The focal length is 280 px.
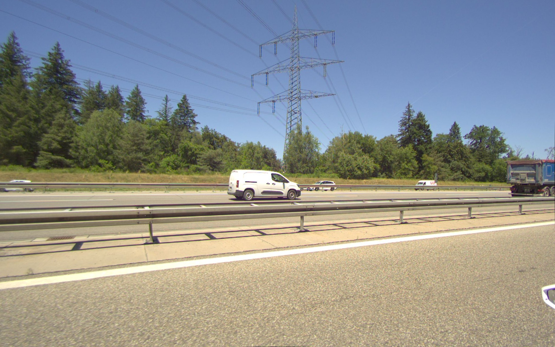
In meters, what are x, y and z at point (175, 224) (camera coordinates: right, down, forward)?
(-3.03, 1.36, 8.27)

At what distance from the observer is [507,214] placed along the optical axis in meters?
11.8

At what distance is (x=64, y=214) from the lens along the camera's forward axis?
525 cm

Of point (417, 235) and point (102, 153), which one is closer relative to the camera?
point (417, 235)

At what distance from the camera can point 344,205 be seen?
8258mm

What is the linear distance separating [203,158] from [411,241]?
69.2 metres

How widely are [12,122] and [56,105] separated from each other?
393 inches

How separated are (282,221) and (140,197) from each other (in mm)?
10785

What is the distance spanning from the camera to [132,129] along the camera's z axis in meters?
65.3

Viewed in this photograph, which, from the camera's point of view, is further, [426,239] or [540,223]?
[540,223]

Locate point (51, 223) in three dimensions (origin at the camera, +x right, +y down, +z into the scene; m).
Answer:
(-4.10, 0.82, 5.11)

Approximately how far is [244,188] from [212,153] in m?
57.5

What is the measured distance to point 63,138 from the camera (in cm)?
5930

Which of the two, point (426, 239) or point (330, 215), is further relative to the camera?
point (330, 215)

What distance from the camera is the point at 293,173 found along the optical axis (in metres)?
72.4

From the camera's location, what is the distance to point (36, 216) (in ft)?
16.6

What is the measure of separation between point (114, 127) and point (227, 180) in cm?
6485

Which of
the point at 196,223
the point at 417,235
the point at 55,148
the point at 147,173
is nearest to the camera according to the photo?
the point at 417,235

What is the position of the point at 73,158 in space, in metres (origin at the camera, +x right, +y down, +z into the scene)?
(-43.86, -3.54, 60.50)

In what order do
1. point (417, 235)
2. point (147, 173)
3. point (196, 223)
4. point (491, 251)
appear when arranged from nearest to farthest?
point (491, 251)
point (417, 235)
point (196, 223)
point (147, 173)

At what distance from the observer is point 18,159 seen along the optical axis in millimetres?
59844

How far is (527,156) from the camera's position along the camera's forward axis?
2353cm

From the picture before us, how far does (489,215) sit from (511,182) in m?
18.3
